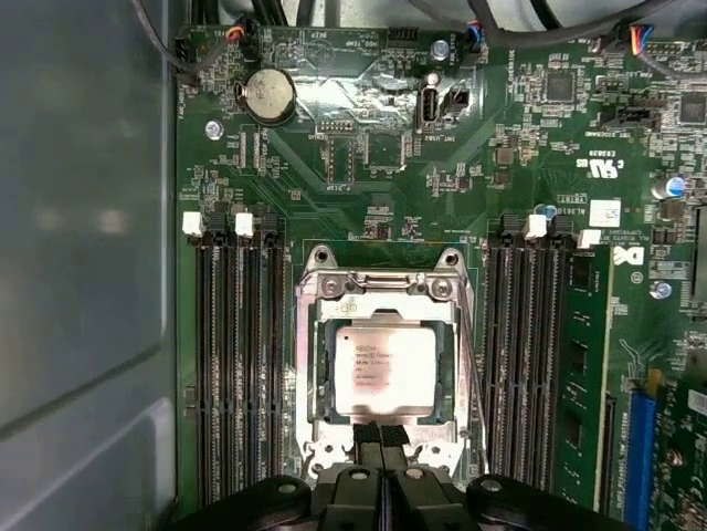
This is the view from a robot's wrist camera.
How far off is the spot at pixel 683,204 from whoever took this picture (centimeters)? 18.7 centimeters
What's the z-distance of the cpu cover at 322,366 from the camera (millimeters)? 191 millimeters
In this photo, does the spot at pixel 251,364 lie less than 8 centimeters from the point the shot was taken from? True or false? False
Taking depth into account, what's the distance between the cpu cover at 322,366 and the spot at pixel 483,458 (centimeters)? 8.3 centimeters
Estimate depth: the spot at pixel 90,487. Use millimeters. 136 millimeters
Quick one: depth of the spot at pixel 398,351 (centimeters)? 18.4 centimeters
